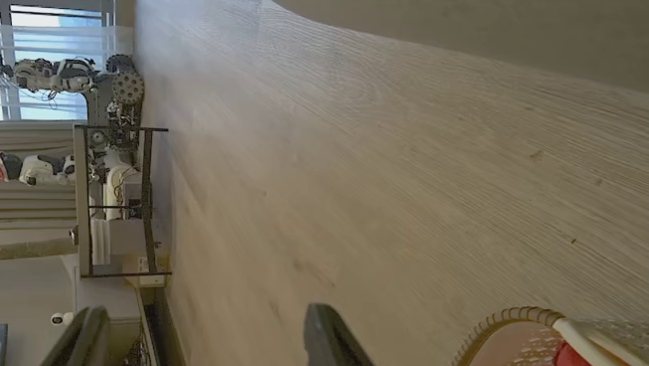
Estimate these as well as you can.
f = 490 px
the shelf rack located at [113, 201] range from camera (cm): 285
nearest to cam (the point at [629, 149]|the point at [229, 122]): point at [629, 149]
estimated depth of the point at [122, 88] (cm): 306
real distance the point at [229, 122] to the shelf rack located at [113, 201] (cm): 169
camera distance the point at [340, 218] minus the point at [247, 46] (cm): -42
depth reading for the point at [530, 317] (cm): 39
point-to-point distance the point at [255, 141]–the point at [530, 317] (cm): 98
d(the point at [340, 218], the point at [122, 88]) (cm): 260
